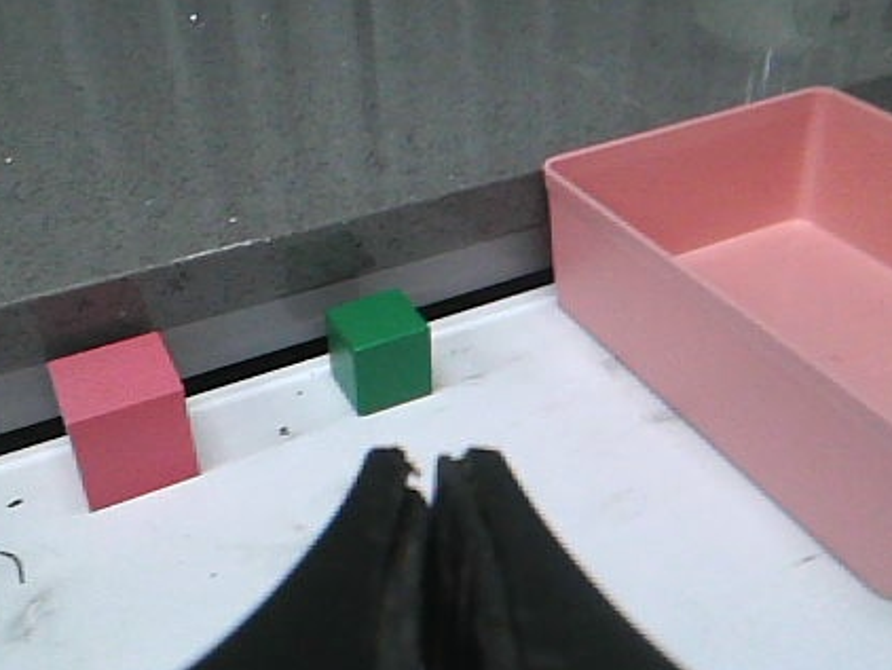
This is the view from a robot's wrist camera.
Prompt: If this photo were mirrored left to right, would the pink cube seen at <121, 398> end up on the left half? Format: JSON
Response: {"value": "no"}

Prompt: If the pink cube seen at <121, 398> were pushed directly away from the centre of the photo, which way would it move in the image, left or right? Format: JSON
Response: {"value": "left"}

